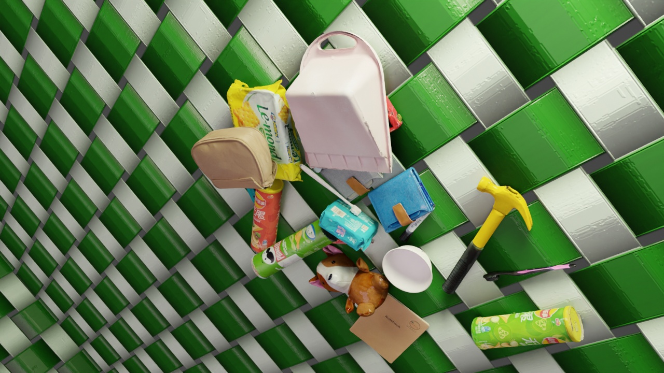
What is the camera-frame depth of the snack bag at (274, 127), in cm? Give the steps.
Edges: (234, 80), (300, 180)
Real size parallel to the image plane ≈ 28.2 cm
Size in the image = sqrt((300 - 234)^2 + (180 - 80)^2) = 120 px
Focal length ≈ 480 px
Distance from the camera = focal length * real size / size in the image = 480 * 28.2 / 120 = 112.8 cm
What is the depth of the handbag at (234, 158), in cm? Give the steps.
Edges: (192, 158), (272, 158)
Real size parallel to the image plane ≈ 18.3 cm
Size in the image = 272 - 192 = 80 px
Distance from the camera = focal length * real size / size in the image = 480 * 18.3 / 80 = 109.8 cm
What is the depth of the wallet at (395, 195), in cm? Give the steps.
Edges: (375, 213), (424, 186)
Real size parallel to the image plane ≈ 12.1 cm
Size in the image = sqrt((424 - 375)^2 + (213 - 186)^2) = 56 px
Distance from the camera = focal length * real size / size in the image = 480 * 12.1 / 56 = 103.7 cm
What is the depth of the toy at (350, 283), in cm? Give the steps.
Edges: (322, 249), (385, 298)
Real size parallel to the image plane ≈ 19.9 cm
Size in the image = sqrt((385 - 322)^2 + (298 - 249)^2) = 80 px
Distance from the camera = focal length * real size / size in the image = 480 * 19.9 / 80 = 119.4 cm
